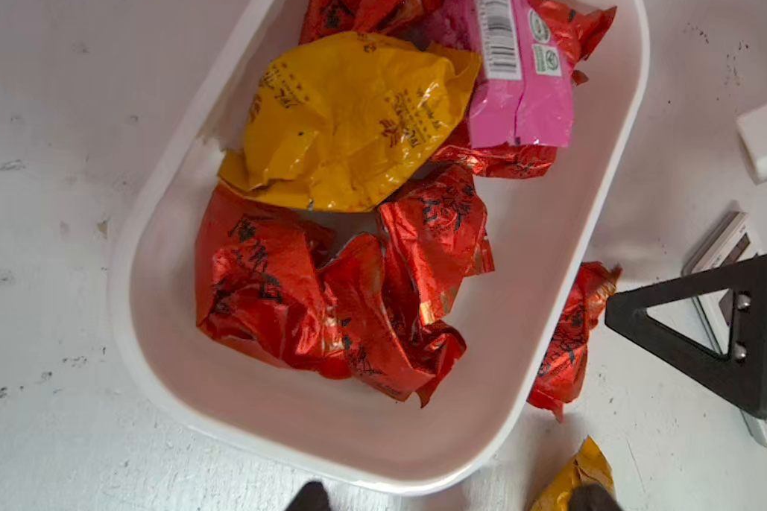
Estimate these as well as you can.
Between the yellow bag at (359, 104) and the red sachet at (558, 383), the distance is 177 mm.
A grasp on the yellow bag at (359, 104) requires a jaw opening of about 70 mm.
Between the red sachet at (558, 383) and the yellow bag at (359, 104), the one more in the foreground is the yellow bag.
